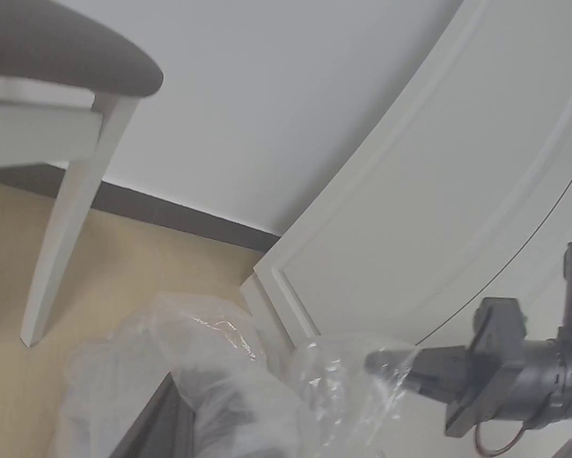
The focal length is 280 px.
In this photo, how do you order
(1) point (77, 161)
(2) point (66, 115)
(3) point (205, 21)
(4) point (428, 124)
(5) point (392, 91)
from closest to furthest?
(2) point (66, 115), (1) point (77, 161), (3) point (205, 21), (4) point (428, 124), (5) point (392, 91)

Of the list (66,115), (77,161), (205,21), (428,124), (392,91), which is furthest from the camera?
(392,91)

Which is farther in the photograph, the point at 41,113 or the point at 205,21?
the point at 205,21

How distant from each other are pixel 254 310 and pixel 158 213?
1.288 ft

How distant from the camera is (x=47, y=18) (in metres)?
0.075

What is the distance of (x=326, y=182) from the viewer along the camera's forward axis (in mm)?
1058

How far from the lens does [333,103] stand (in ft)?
2.702

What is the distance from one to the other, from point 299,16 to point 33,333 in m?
0.835

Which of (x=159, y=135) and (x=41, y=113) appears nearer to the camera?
(x=41, y=113)

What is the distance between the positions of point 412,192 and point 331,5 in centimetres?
49.6

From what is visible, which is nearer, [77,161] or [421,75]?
[77,161]

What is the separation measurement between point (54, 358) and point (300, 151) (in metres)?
0.837

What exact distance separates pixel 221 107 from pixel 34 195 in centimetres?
52.1

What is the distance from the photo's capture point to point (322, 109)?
816mm

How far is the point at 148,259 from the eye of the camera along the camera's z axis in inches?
25.01

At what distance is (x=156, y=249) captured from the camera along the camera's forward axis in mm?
685

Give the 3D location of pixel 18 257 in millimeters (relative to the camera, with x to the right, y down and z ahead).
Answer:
(-483, 58, 351)

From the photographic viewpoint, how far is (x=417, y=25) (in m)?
0.782

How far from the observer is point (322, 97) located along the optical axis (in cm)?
78.6

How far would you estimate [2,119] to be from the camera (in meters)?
0.088

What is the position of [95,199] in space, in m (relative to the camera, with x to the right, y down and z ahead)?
(-0.486, -0.079, 0.599)

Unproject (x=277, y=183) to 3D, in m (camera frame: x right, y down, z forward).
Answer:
(-0.026, -0.151, 0.929)

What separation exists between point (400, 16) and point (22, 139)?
99.8 centimetres
